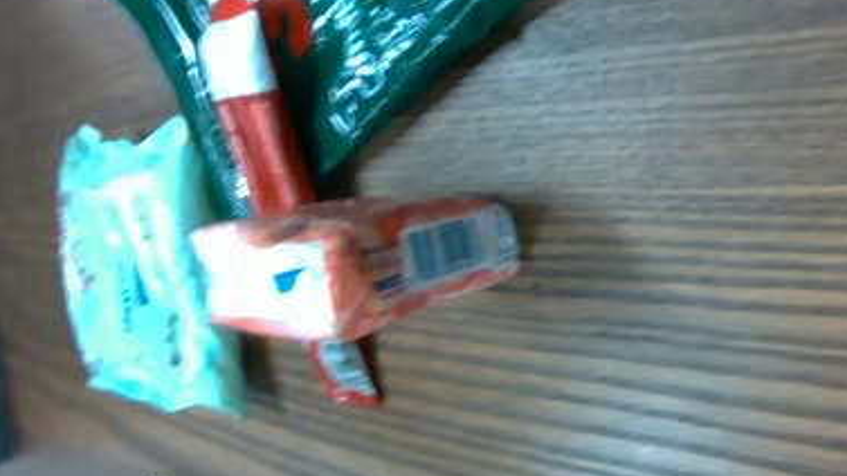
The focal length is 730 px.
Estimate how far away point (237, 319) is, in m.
0.187
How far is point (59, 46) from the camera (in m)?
0.345
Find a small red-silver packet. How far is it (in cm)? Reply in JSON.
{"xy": [322, 272], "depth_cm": 16.7}
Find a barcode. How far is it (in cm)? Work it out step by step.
Position in the image: (441, 250)
Opposite edges: (436, 225), (448, 277)
Apparent size = √((448 − 436)² + (277 − 225)²) = 53 px
True size ≈ 1.4 cm
Depth = focal length × true size / apparent size = 730 × 1.4 / 53 = 19.3 cm
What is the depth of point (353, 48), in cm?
22.2
